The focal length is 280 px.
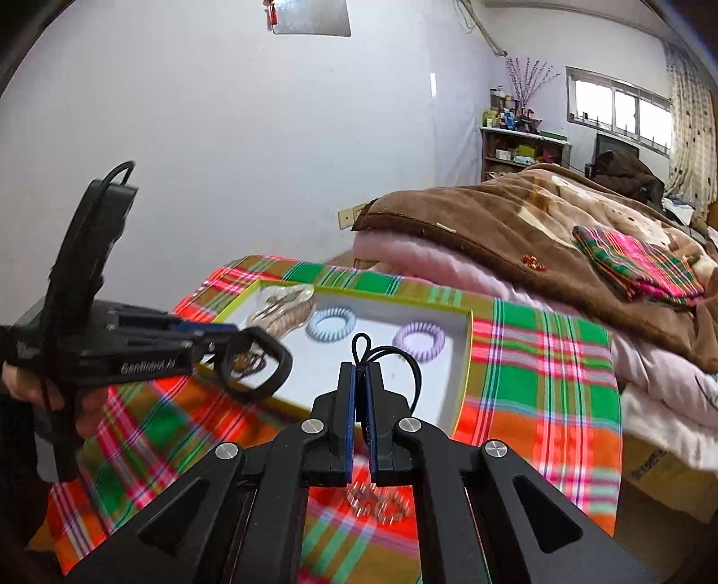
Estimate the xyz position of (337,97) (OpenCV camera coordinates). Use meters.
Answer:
(-0.083, -0.885, 0.961)

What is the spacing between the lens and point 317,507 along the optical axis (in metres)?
0.159

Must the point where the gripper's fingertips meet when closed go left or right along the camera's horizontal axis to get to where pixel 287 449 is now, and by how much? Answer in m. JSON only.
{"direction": "left", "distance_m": 0.020}

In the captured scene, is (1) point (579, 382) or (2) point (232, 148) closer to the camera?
(1) point (579, 382)

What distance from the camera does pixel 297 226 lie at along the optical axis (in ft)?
3.719

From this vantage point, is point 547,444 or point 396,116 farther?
point 396,116

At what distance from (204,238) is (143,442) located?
849mm

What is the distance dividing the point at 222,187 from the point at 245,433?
0.908m

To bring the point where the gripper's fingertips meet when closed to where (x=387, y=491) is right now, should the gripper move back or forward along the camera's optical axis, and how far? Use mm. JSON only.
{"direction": "forward", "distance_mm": 37}

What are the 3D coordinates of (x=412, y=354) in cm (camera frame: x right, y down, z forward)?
(5.4, 5.1, 26.3)

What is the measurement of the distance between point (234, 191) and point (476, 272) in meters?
0.867

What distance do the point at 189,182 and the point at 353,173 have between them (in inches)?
29.29

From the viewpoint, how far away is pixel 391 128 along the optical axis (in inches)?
48.10

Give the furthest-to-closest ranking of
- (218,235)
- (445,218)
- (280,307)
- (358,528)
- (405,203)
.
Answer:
(218,235) → (405,203) → (445,218) → (280,307) → (358,528)

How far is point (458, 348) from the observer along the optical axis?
0.872 feet

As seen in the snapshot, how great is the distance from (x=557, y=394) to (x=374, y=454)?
9.15 inches

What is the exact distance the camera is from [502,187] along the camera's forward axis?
0.647 meters

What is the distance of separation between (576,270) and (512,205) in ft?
0.796

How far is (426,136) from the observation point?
1406 mm

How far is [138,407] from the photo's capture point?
23.1 centimetres

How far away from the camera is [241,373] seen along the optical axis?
26.8 centimetres

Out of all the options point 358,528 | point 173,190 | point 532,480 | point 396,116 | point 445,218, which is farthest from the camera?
point 396,116

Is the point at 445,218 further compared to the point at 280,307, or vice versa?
the point at 445,218

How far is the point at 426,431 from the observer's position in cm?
7.5

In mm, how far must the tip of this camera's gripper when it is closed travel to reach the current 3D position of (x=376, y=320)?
188

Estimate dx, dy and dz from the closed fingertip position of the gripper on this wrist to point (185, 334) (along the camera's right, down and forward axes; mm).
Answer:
(-113, -15, 25)

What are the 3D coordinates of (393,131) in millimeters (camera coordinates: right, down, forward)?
(191, -888, 1240)
